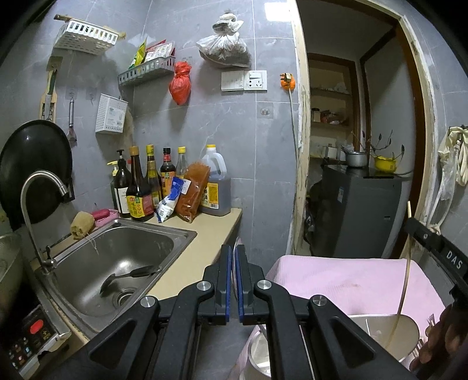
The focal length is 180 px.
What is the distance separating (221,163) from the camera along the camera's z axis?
61.7 centimetres

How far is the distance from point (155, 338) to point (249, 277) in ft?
0.18

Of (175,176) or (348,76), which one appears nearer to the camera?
(175,176)

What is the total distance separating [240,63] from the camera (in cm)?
51.1

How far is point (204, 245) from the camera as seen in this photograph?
473 mm

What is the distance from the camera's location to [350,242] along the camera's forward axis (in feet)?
3.33

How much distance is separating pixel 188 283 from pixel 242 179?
460 mm

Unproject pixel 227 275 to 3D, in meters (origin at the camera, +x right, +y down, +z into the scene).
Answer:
(-0.002, 0.037, 0.088)

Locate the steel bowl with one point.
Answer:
(380, 336)

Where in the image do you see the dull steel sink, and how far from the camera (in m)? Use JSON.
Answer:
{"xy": [182, 234], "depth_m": 0.526}

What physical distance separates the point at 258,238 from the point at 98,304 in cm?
67.2

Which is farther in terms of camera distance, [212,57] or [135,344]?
[212,57]

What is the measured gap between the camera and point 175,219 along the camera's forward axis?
61.8 cm

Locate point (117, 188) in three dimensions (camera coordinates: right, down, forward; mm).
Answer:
(-427, -57, 582)

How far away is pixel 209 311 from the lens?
0.211ft

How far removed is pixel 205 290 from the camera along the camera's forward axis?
0.239 feet

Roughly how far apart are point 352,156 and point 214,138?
3.644 ft

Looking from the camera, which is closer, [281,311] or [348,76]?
[281,311]

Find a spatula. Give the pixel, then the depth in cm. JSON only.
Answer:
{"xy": [140, 271], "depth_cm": 36.7}

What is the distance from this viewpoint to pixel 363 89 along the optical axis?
1.21 m
